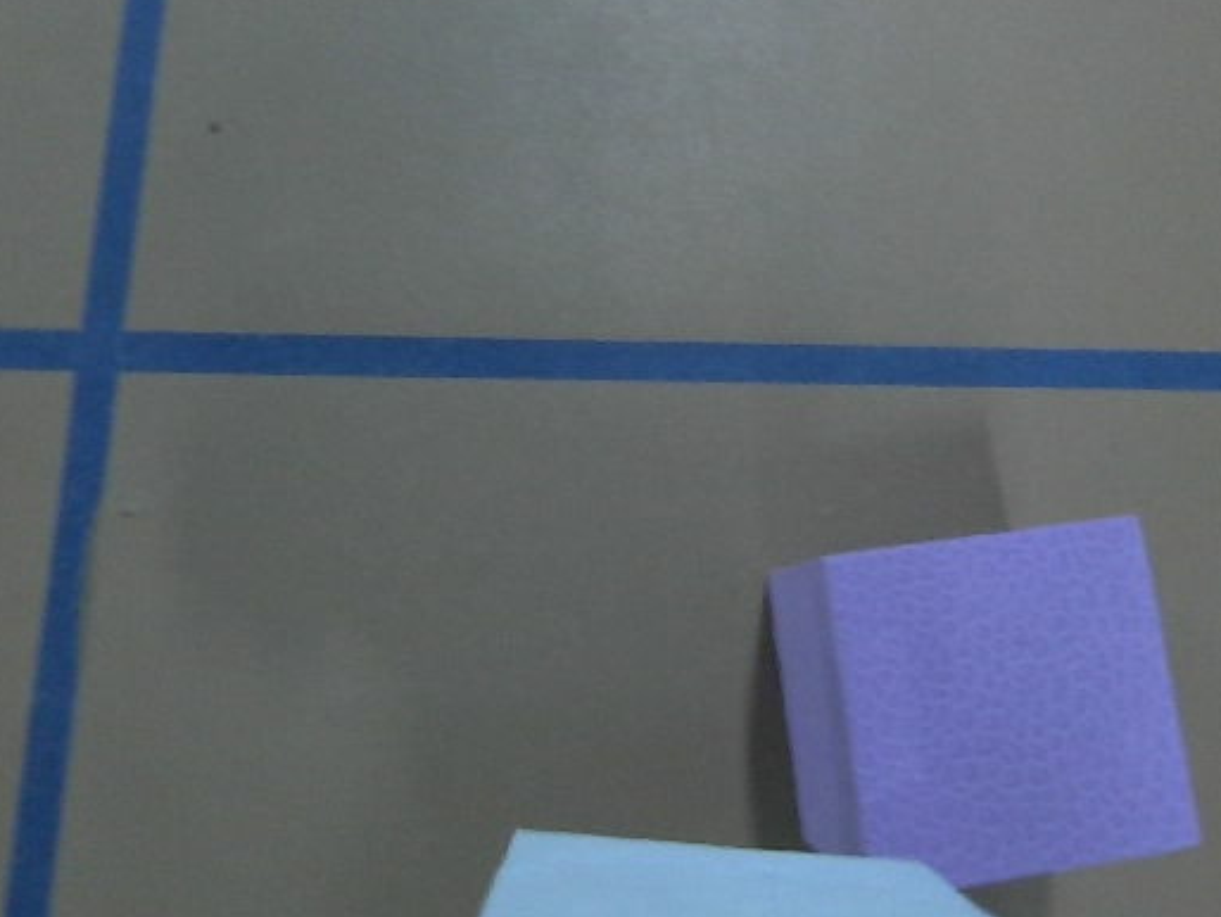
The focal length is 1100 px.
What's the grasp width for the purple block at (987,732)? Use a full sentence.
Answer:
From the image, the width of the purple block at (987,732) is estimated at 8.2 cm.
What's the range from the camera to the blue block at (585,915)? Use a full sentence.
Answer:
The distance from the camera to the blue block at (585,915) is 11.7 cm.
Please report the distance between the lens and the purple block at (987,732). Use a full sentence.
Answer:
The purple block at (987,732) has a depth from the camera of 21.1 cm.
Tell me the distance between the purple block at (987,732) and the blue block at (585,915). Use a full sentence.
Answer:
Measured point to point, the purple block at (987,732) and the blue block at (585,915) are 12.0 cm apart.
